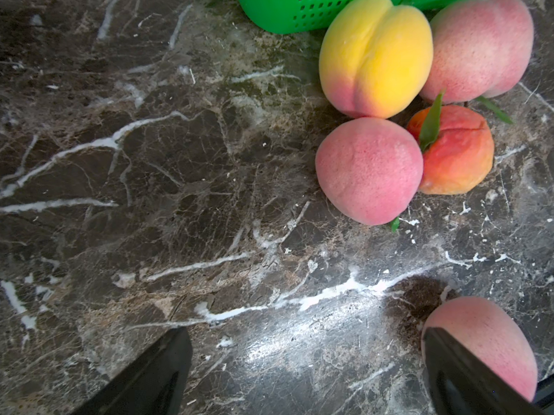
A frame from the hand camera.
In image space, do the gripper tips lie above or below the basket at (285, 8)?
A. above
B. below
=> B
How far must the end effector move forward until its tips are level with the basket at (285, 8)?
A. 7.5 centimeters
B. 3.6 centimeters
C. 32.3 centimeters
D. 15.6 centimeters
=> D
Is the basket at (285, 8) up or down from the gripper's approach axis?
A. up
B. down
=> A
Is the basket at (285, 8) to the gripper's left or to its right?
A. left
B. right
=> A
